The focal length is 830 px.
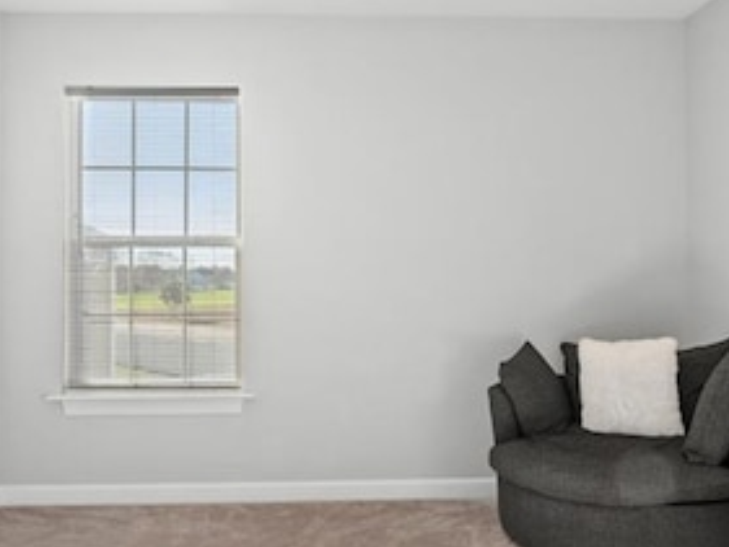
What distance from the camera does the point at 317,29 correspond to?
443 cm

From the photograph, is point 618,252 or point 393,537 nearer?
point 393,537

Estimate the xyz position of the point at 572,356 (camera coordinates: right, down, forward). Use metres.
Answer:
(1.04, 0.41, 4.15)

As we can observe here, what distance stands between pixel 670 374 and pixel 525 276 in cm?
98

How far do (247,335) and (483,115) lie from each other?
1733 millimetres

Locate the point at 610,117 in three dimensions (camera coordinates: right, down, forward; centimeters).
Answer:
(134, -85, 451)

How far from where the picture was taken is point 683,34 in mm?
4526

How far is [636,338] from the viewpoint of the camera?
4.51m

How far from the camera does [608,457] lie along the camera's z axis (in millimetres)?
3429

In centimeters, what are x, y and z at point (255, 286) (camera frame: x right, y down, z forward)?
(-58, 7, 442)

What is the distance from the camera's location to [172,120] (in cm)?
446

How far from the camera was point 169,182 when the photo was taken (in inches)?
176

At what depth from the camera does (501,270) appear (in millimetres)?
4479

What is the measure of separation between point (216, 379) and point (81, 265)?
0.94 m

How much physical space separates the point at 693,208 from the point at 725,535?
6.06ft

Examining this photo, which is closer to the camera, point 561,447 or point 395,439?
point 561,447

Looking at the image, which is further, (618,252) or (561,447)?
(618,252)

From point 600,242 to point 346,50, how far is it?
1.72m

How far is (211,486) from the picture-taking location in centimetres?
441

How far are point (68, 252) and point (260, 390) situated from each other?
1.25m

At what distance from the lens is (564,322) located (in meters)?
4.48
